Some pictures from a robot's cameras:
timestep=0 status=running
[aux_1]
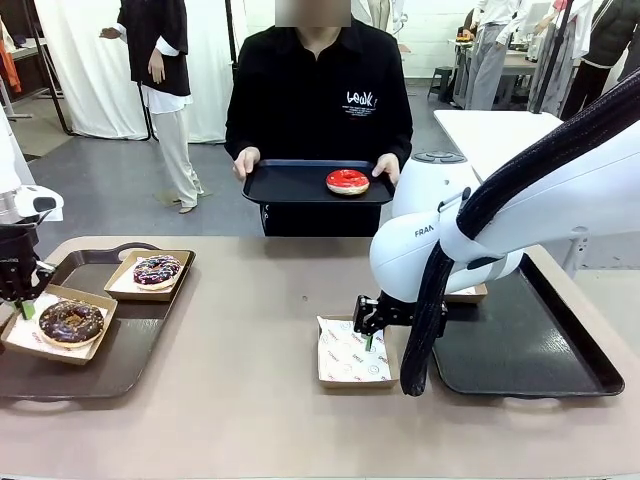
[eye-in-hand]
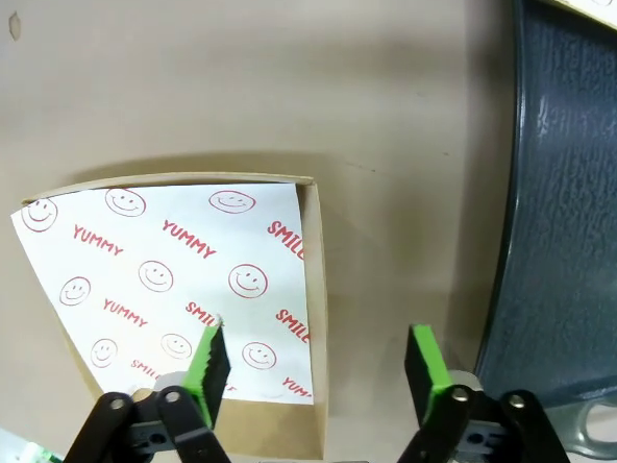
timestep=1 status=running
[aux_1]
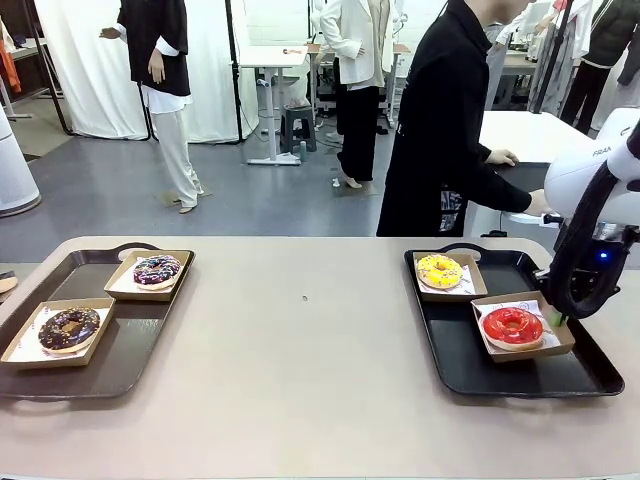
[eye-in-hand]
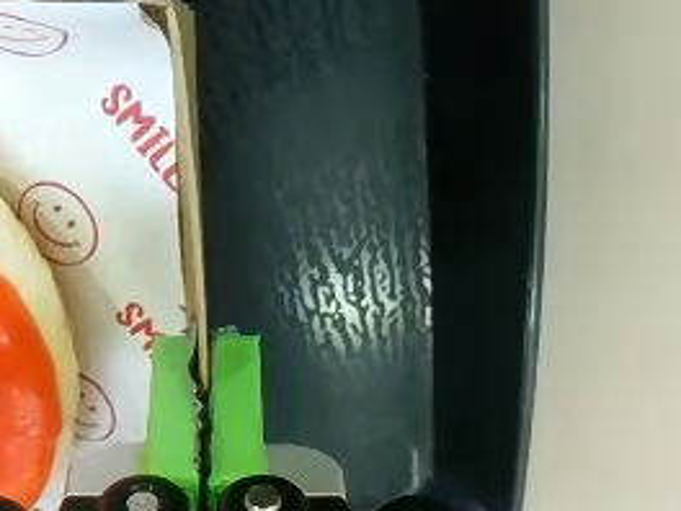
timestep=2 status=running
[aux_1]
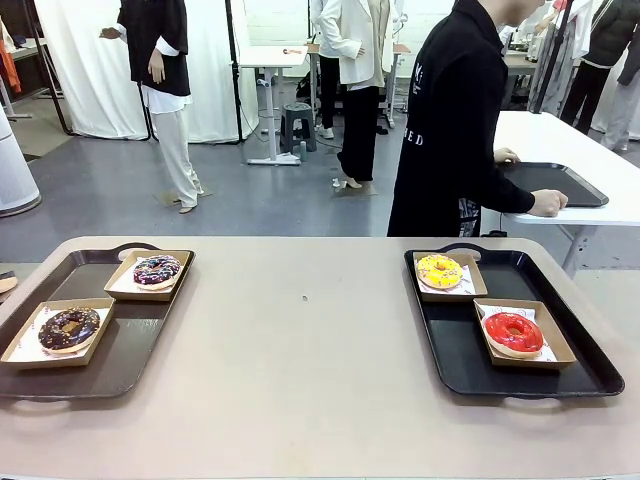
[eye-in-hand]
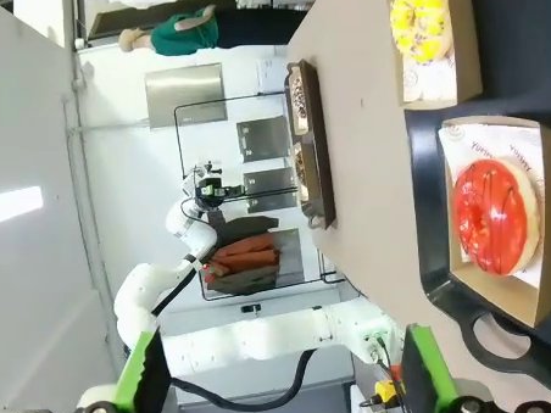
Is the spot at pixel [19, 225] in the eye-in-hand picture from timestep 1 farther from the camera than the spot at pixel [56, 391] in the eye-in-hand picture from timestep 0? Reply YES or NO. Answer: NO
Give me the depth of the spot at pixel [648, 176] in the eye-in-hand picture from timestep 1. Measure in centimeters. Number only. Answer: 21.8
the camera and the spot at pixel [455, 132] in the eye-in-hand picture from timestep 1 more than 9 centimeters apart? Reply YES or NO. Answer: YES
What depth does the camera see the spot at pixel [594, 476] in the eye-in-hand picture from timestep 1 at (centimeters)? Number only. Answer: 27.3
